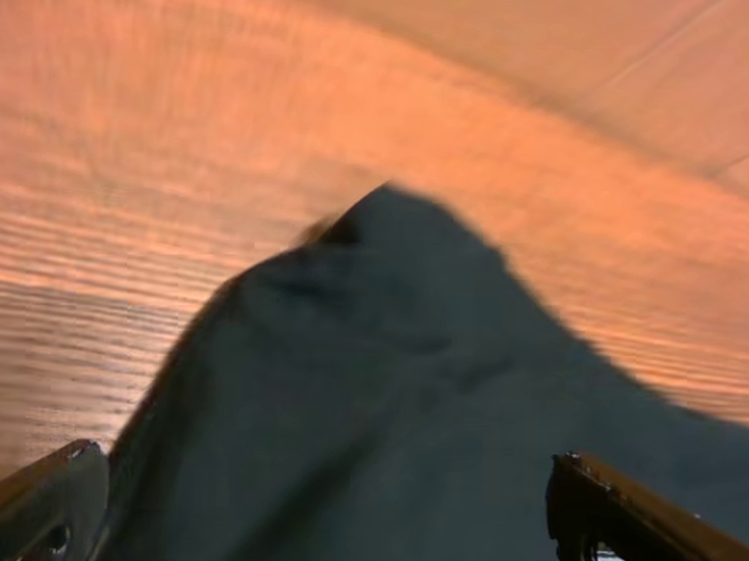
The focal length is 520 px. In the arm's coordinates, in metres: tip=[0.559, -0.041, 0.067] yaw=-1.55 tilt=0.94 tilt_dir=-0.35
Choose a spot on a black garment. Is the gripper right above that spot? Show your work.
Black garment: at (379, 391)
Spot straight below the gripper: (222, 481)
Offset right in the picture ≈ 0.054 m
Offset up in the picture ≈ 0.031 m
Picture right, in the arm's axes = (cos(yaw), sin(yaw)) = (cos(-1.55), sin(-1.55)) = (0.021, -1.000)
Picture up, in the arm's axes = (-sin(yaw), cos(yaw)) = (1.000, 0.021)
Move = offset right × picture right + offset up × picture up = 0.054 × (0.021, -1.000) + 0.031 × (1.000, 0.021) = (0.032, -0.053) m
Goal = tip + move = (0.559, -0.041) + (0.032, -0.053) = (0.591, -0.094) m
Length of the move = √(0.032² + (-0.053)²) = 0.062 m
Lined up (within 0.02 m)? 0.062 ≥ 0.02, so no
